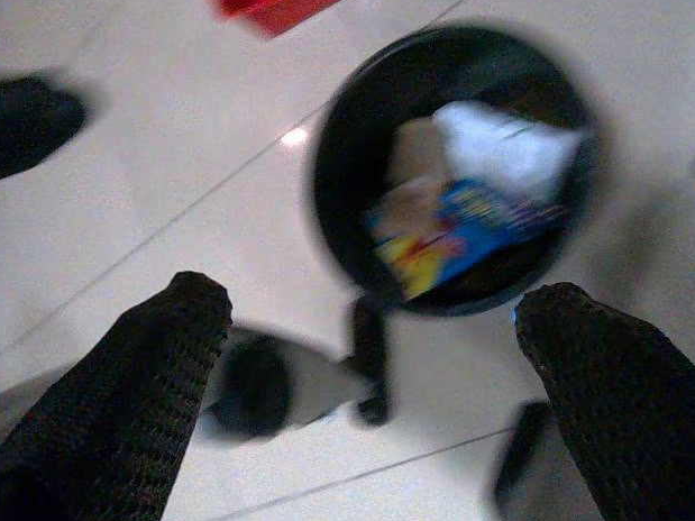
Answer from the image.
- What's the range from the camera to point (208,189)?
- It's 82.8 cm away.
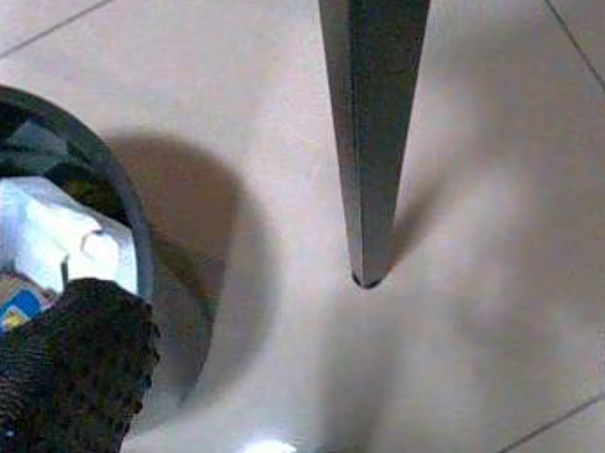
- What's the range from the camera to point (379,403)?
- It's 61.8 cm away.
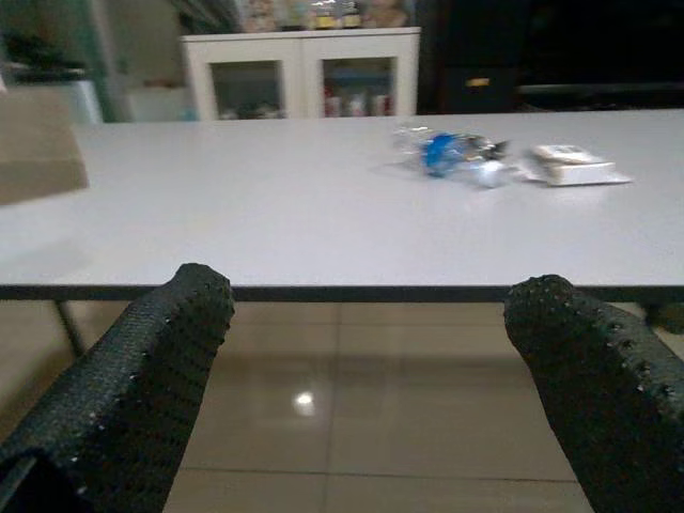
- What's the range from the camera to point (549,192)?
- It's 45.8 cm away.
